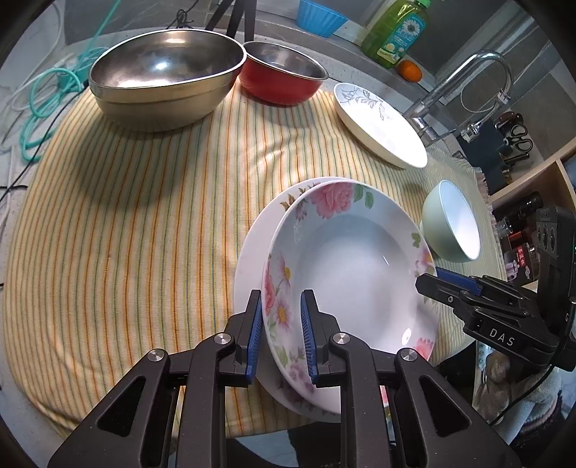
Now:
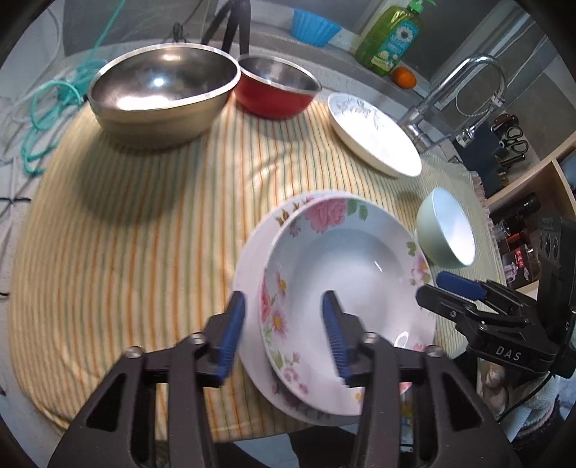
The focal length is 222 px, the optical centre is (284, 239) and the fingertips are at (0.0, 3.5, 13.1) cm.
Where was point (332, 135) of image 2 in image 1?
[338, 123]
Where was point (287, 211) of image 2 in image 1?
[293, 195]
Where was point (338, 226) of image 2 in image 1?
[344, 213]
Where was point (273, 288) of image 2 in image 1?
[277, 277]
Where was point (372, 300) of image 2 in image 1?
[376, 294]
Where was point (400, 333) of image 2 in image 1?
[405, 330]
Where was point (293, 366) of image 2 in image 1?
[298, 362]
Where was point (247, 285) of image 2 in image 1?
[250, 273]
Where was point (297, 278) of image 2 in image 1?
[302, 267]
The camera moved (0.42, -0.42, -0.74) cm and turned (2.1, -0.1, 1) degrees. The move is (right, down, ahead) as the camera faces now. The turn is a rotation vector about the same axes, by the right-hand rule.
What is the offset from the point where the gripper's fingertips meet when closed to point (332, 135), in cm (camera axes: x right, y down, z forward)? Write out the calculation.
Same point in image 1: (338, 123)
Lens distortion: too large to triangulate
Depth ≈ 27.4 cm
Right of the camera ≈ 6.5 cm
Down from the camera ≈ -14.2 cm
From the fingertips = (right, down, depth) − fingertips = (6.5, -14.2, 27.4) − (0.0, 3.5, 13.1) = (6.5, -17.7, 14.3) cm
If I closed now, would that point be between the fingertips? no
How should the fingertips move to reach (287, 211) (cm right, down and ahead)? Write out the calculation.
Same point in image 1: (293, 195)
Lens distortion: small
Corrected for the turn = (293, 195) rotated by (-2.1, 0.1, -1) degrees = (293, 203)
Parallax in y = 203 − 211 = -8 px, too small to triangulate
Depth ≈ 16.7 cm
Right of the camera = (x − centre x) × depth ÷ focal length = (287 − 284) × 16.7 ÷ 222 = 0.2 cm
Down from the camera = (y − centre y) × depth ÷ focal length = (211 − 239) × 16.7 ÷ 222 = -2.1 cm
From the fingertips = (right, down, depth) − fingertips = (0.2, -2.1, 16.7) − (0.0, 3.5, 13.1) = (0.2, -5.6, 3.6) cm
If I closed now, would that point be between the fingertips? no
